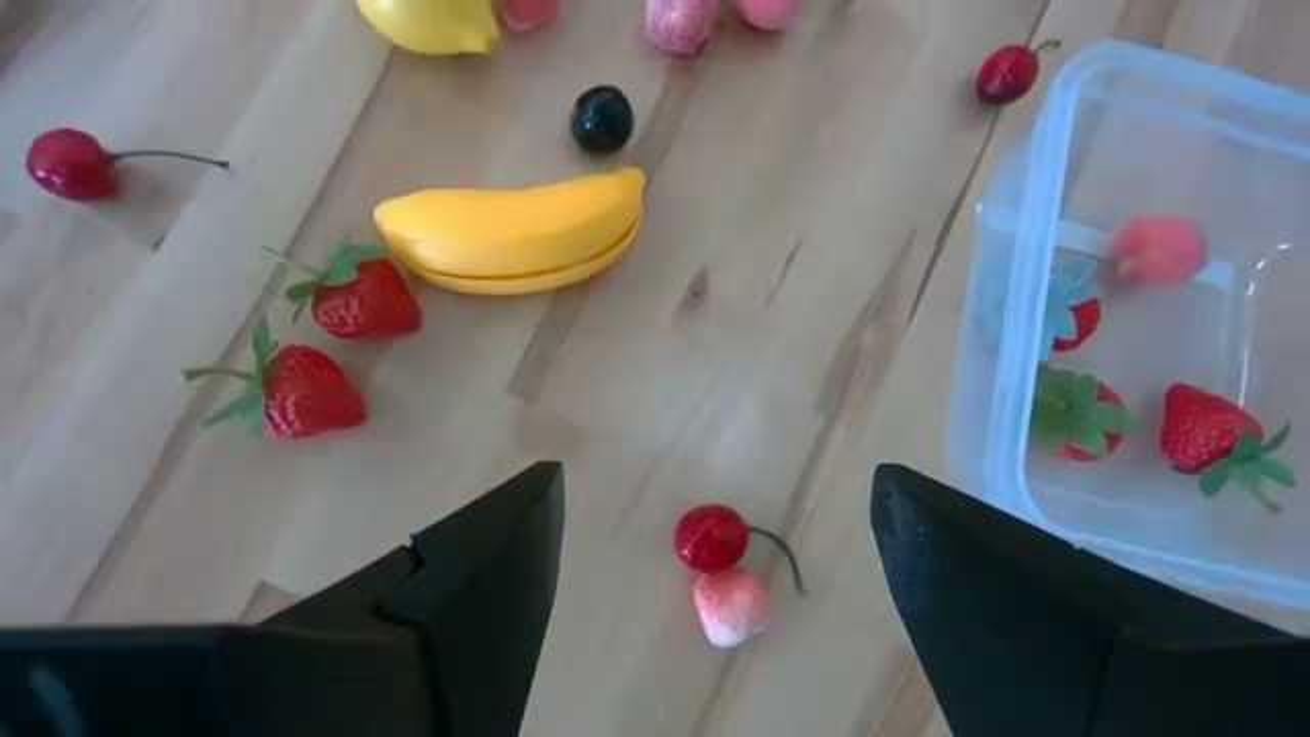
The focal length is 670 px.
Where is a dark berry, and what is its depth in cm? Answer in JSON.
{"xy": [602, 109], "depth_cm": 24.1}
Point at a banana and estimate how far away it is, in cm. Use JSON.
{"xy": [488, 242], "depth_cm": 22.1}
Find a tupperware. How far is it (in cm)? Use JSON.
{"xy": [1167, 136], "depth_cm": 28.9}
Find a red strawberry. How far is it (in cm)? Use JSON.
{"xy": [1212, 432], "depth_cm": 25.5}
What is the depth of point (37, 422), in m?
0.224
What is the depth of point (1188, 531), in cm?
27.6
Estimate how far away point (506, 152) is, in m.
0.254
